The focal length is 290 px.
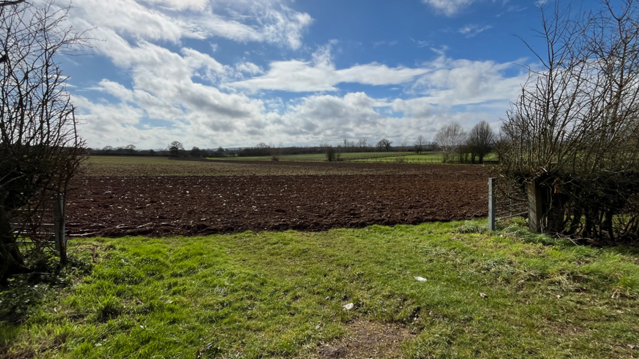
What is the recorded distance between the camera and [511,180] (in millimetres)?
8072

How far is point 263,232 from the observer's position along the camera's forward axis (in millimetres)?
9108

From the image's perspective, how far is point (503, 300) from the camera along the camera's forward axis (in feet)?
14.3

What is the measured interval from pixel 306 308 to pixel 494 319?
2630 mm

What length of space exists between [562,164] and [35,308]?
1020 cm

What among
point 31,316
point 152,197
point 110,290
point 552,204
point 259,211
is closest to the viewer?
point 31,316

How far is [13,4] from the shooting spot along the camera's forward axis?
4.55 m

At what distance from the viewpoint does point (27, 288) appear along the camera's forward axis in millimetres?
4545

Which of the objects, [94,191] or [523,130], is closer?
[523,130]

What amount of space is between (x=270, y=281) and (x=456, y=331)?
3.15m

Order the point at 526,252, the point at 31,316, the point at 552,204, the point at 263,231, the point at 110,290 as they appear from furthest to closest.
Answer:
the point at 263,231
the point at 552,204
the point at 526,252
the point at 110,290
the point at 31,316

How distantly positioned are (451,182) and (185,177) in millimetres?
23995

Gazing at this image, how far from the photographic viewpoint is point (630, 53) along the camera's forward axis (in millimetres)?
6321

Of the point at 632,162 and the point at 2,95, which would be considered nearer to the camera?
the point at 2,95

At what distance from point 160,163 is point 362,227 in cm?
5715

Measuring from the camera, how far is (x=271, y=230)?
372 inches

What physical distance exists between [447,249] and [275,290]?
4138 millimetres

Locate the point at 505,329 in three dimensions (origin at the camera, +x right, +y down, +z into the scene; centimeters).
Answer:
(236, 190, 361)

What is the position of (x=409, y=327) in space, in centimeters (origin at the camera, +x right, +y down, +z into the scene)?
(123, 200, 388)

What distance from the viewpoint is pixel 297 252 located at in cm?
708

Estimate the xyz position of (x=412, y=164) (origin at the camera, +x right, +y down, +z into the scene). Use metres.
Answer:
(16.85, -2.62, 51.73)

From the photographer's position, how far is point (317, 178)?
2695cm
